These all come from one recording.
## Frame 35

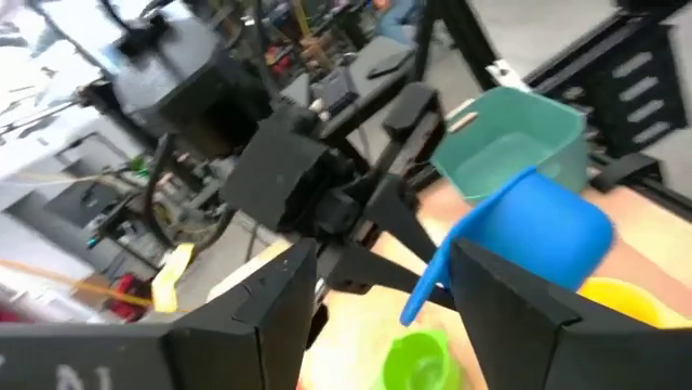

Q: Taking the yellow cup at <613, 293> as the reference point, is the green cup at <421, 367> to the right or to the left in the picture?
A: left
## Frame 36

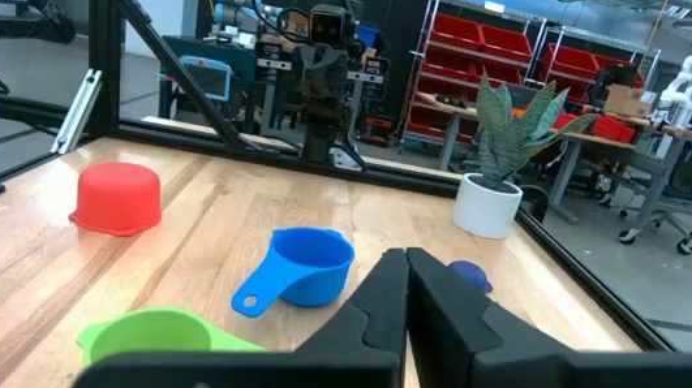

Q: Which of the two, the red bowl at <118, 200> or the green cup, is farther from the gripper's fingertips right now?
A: the red bowl
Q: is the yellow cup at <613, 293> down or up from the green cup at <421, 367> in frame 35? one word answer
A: up
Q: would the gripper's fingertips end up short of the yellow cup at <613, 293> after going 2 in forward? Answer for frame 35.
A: yep
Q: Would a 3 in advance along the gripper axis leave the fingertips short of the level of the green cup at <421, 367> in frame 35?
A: yep
